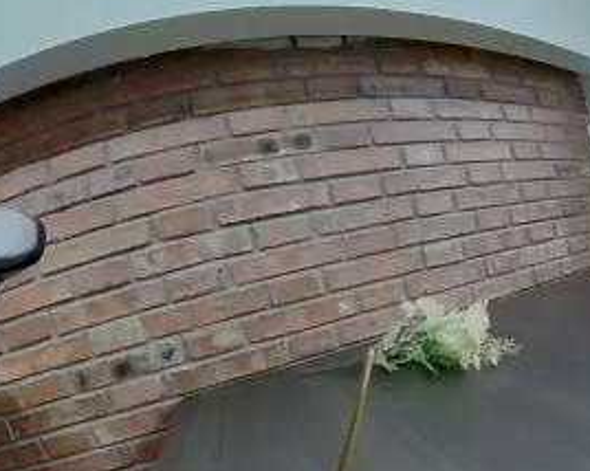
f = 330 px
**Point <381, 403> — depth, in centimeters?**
34.8cm or so.

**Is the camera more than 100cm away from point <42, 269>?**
no

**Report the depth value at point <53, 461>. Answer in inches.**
Around 20.1in.

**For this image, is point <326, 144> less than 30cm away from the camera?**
no

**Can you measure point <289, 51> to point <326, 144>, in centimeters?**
That's roughly 22.8cm.

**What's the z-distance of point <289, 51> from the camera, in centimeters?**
Point <289, 51> sits about 72.1cm away.

